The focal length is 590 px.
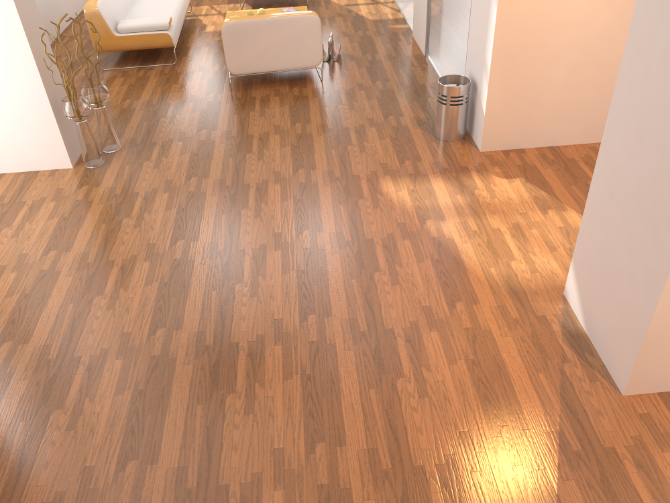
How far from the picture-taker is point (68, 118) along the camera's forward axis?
14.4 ft

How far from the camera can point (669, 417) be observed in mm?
2580

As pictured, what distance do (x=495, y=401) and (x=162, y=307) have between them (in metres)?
1.83

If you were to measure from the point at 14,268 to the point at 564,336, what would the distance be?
126 inches

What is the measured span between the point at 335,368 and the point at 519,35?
104 inches

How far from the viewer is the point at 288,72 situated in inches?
238

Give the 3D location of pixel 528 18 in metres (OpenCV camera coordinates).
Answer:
(1.29, -1.55, 3.97)

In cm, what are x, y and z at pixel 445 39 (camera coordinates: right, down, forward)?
(100, -192, 540)

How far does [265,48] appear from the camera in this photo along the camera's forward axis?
5494mm

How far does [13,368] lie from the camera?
2982mm

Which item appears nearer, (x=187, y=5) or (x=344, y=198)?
(x=344, y=198)

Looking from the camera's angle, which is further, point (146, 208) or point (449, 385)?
point (146, 208)

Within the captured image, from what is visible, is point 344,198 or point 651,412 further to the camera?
point 344,198

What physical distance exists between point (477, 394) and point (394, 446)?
1.57ft

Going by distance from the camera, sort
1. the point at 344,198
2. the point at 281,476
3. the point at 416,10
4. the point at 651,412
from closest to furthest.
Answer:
the point at 281,476 < the point at 651,412 < the point at 344,198 < the point at 416,10

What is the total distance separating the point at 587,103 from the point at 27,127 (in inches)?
163

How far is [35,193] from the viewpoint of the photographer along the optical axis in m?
4.35

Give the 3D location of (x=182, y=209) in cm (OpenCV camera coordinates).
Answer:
(-105, -29, 409)

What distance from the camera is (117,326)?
319 cm

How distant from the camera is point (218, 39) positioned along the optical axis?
702 cm

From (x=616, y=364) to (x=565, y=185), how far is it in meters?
1.73

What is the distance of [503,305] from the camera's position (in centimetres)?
318

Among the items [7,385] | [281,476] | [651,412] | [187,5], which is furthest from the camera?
[187,5]
